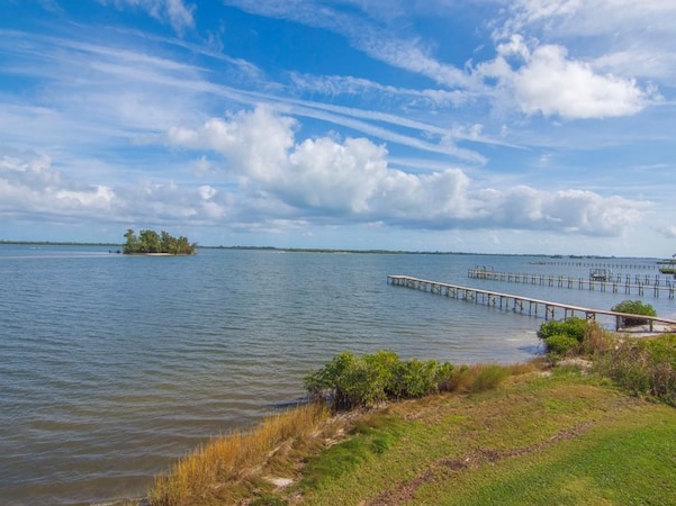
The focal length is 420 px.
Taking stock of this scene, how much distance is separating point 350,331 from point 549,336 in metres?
10.1

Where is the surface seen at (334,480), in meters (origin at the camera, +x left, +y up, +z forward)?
(0.05, -3.69, 6.84)

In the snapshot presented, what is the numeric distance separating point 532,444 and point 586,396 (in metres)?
3.66

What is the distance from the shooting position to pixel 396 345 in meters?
20.1

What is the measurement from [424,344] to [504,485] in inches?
564

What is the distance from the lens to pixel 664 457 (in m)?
7.16

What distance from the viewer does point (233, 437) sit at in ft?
28.5

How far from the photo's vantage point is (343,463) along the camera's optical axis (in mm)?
7383

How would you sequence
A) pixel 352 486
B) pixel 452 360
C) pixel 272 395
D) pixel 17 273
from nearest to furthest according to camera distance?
1. pixel 352 486
2. pixel 272 395
3. pixel 452 360
4. pixel 17 273

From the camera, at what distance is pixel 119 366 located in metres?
15.6

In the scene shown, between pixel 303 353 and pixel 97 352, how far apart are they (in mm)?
8399

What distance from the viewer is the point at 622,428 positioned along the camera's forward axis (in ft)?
27.6

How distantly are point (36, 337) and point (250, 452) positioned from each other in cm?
1687

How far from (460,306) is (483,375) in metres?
28.3

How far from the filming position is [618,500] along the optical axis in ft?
19.5

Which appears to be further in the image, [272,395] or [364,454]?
[272,395]

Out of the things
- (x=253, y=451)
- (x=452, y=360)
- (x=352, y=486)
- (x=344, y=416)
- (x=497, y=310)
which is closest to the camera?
(x=352, y=486)

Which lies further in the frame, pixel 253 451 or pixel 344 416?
pixel 344 416

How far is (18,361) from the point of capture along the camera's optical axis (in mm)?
15947

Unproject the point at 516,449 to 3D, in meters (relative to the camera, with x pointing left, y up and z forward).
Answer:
(-3.25, -3.58, 7.68)

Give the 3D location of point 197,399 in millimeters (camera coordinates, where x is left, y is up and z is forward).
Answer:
(4033, -4231, 12197)

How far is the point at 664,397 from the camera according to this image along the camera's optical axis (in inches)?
404

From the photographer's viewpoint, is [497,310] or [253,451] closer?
[253,451]
